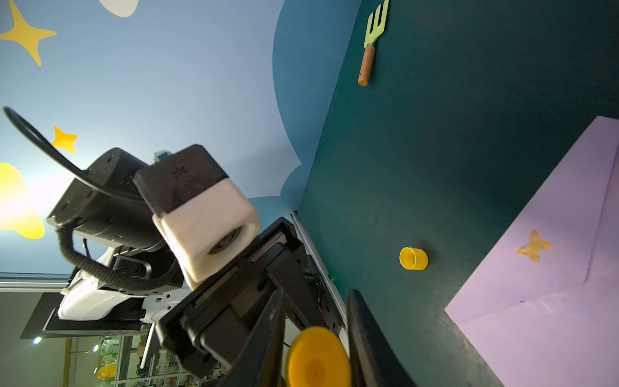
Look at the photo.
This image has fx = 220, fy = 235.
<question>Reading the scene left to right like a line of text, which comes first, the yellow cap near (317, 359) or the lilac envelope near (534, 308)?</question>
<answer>the yellow cap</answer>
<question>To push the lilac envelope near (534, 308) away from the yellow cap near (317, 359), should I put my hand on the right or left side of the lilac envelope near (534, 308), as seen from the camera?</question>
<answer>left</answer>
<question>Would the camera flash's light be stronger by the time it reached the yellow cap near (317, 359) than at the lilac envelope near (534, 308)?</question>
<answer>yes</answer>
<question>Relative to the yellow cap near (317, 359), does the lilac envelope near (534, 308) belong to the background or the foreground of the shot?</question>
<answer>the background</answer>
